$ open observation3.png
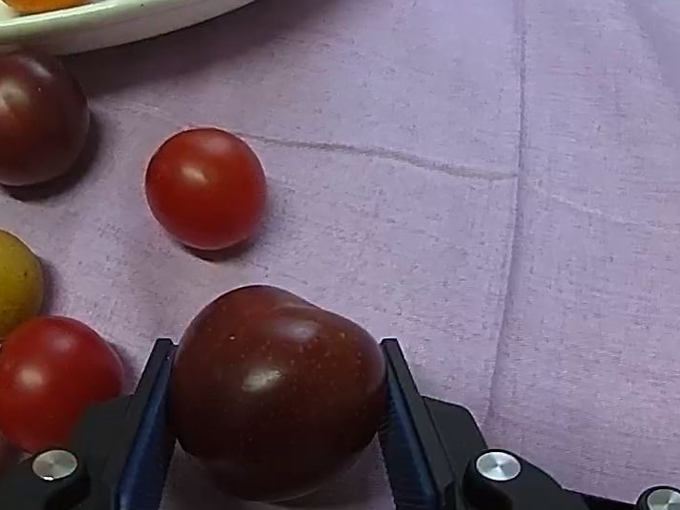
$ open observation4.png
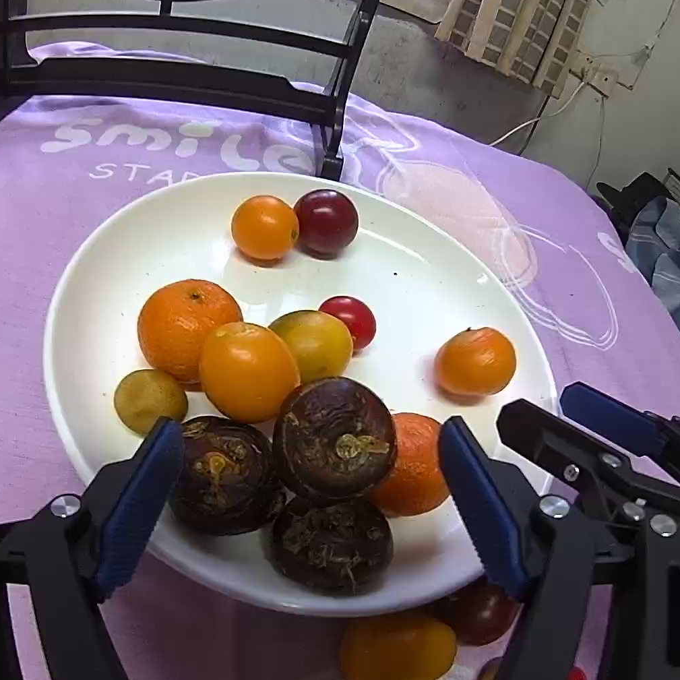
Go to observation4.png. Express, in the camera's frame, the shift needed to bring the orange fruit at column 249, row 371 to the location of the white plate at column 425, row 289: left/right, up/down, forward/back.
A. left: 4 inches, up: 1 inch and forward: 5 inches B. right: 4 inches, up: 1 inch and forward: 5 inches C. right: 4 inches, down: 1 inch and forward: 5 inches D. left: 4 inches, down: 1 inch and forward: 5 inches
B
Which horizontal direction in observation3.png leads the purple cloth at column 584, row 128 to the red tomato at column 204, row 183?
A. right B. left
B
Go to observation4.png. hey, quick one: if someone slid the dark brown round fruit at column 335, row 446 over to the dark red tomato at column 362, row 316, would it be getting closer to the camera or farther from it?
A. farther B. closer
A
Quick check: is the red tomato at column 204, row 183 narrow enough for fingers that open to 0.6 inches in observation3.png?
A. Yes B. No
B
